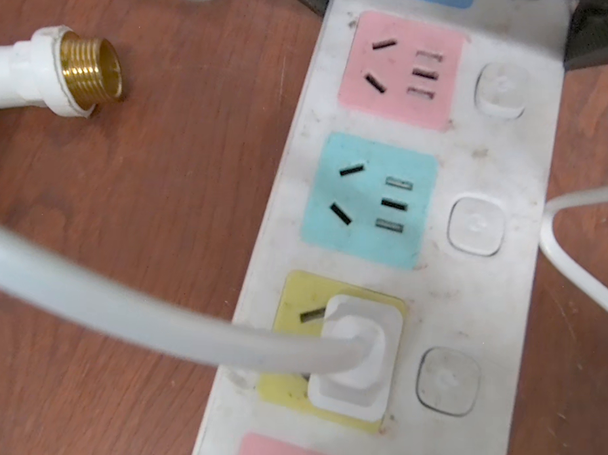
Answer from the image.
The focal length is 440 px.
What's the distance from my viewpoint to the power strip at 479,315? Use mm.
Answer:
The camera is 112 mm from the power strip at 479,315.
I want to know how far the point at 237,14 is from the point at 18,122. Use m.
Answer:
They're about 0.092 m apart.
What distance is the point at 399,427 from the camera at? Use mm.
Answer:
About 104 mm.
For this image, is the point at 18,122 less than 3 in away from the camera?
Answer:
no
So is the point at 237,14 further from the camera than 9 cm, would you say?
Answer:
yes
